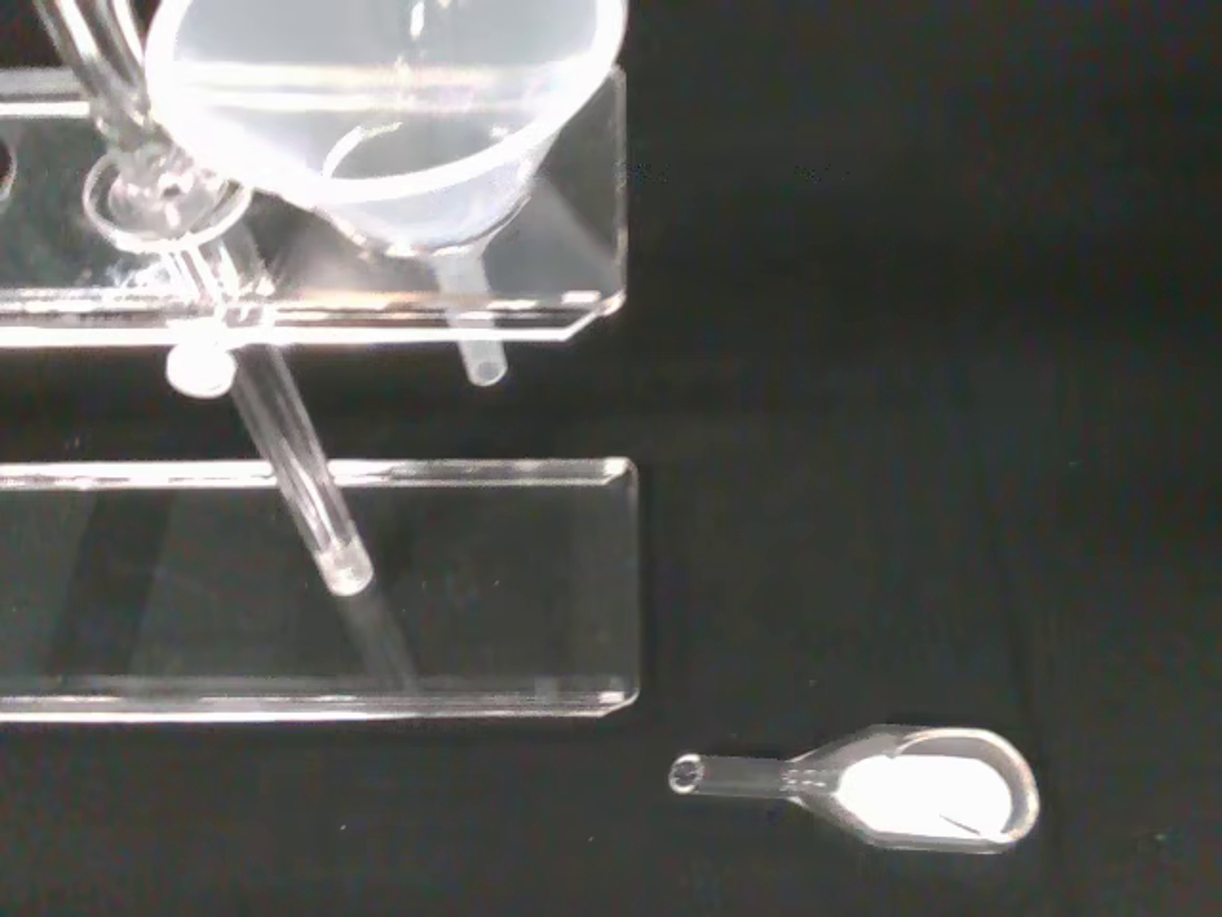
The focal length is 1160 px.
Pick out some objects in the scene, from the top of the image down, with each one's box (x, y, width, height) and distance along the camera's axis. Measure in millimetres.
translucent plastic funnel: [145, 0, 481, 252], 245 mm
clear acrylic stand: [0, 0, 638, 722], 407 mm
glass weighing funnel: [670, 726, 369, 128], 354 mm

